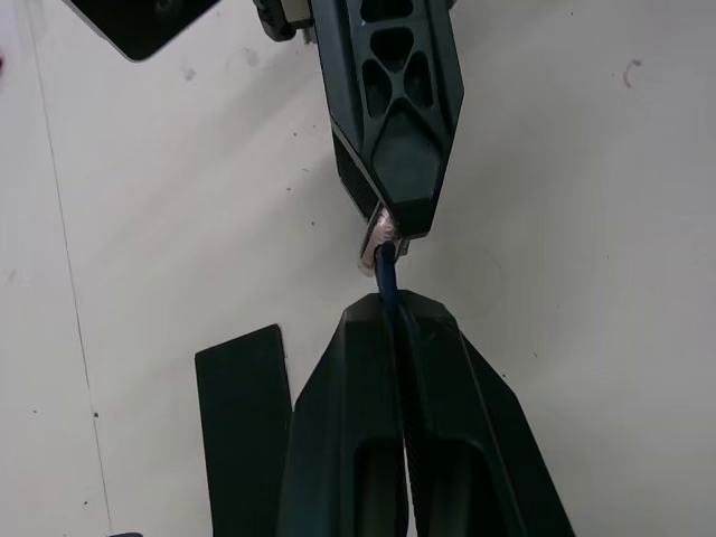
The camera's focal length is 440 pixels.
Relative to the camera, the blue strap at (387, 269) sits at a depth of 3.7 inches.
Between point (178, 24) and point (444, 379), the nearer to the camera turns out to be point (444, 379).
The straight-line distance between the blue strap at (387, 269) and point (116, 514) is 10.1 inches.
Point (190, 394) has a depth from the camera of 9.6 inches.
Taking depth into account, point (245, 406) and point (431, 115) are 7.2 inches apart.
The Euclidean distance from point (444, 379) to point (190, 394) measures 8.4 inches.
